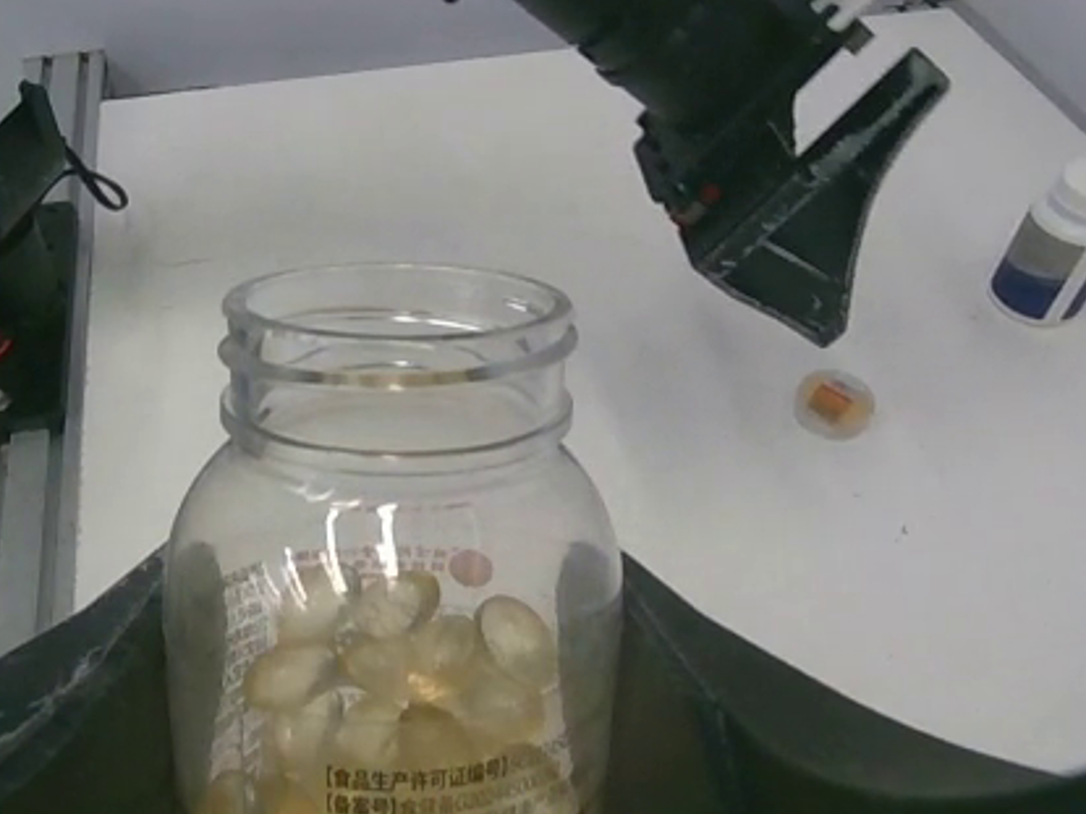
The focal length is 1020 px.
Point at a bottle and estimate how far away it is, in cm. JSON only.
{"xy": [391, 600], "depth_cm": 9.4}
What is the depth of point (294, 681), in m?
0.095
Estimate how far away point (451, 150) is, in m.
0.727
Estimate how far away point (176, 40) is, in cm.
83.8
